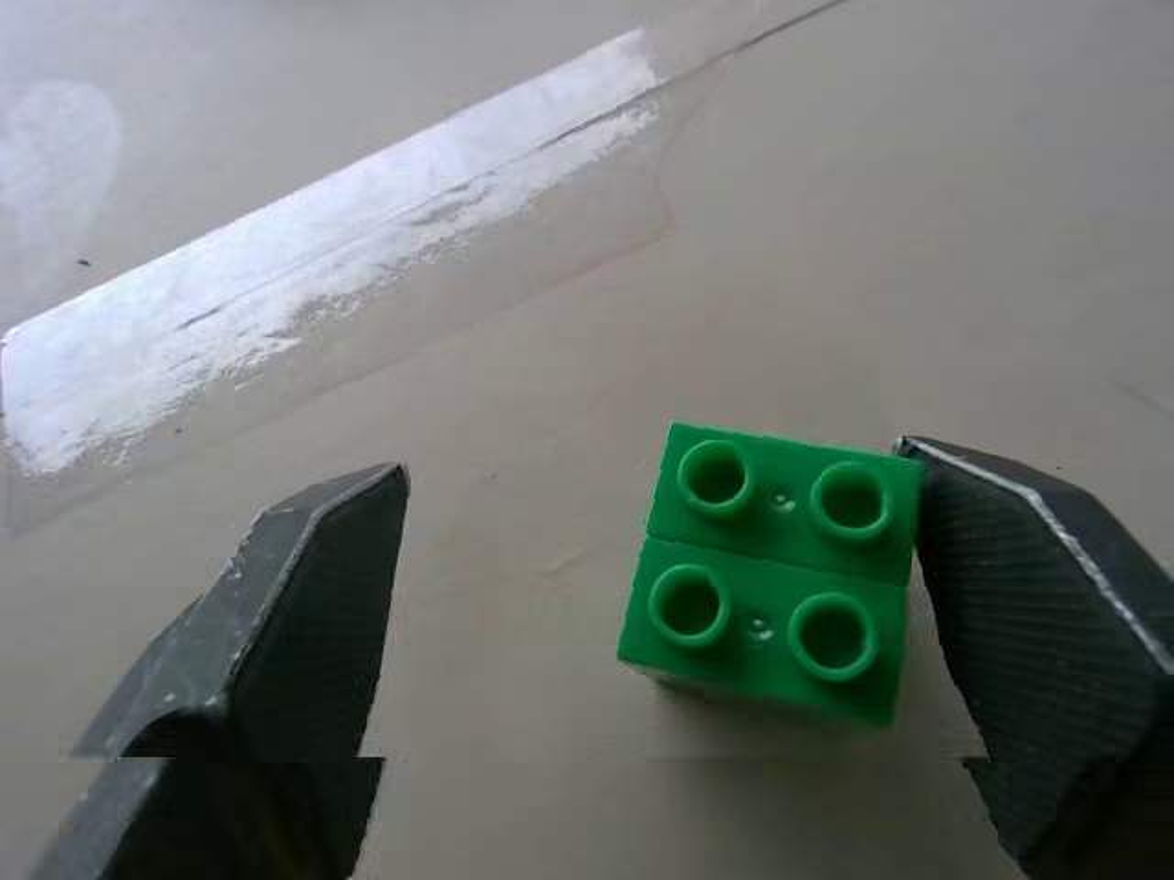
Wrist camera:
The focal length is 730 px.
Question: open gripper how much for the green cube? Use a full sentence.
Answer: Measured across, the green cube comes to 31 mm.

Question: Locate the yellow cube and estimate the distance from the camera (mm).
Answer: I don't see the yellow cube anywhere in the frame.

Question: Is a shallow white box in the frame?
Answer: nope

